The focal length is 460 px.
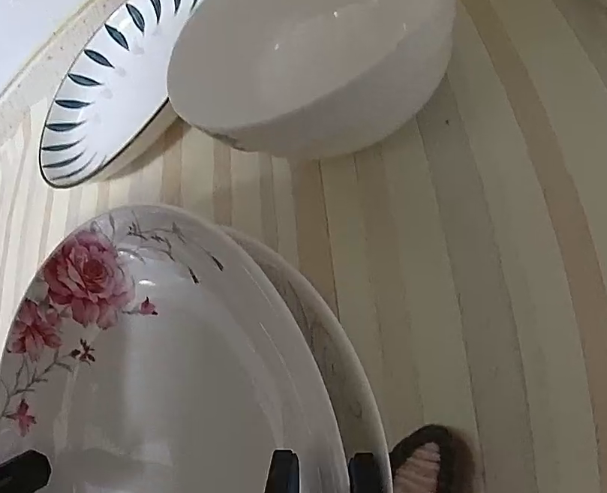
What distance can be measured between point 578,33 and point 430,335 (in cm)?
13.0

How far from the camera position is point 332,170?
0.577 feet

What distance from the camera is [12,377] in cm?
18.0

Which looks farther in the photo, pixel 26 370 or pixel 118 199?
pixel 118 199

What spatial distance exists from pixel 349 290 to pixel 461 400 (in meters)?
0.053

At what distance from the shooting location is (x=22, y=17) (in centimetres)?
30.7

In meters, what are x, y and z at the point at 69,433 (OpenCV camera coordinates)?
(-0.114, 0.083, 0.187)

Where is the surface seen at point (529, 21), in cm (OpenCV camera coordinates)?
(8.6, -9.5, 15.3)

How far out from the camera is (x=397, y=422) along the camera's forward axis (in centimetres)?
13.3

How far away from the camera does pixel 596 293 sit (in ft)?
0.377

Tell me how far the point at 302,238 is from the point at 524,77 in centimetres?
10.3

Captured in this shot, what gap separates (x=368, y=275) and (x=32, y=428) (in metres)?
0.172

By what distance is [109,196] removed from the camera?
256 mm

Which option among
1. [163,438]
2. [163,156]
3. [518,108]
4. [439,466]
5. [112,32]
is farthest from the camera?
[112,32]

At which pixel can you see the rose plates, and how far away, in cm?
(173, 437), 16.9 cm

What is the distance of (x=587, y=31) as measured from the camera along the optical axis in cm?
14.0

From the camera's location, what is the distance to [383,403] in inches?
5.41

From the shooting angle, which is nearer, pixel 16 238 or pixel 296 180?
pixel 296 180
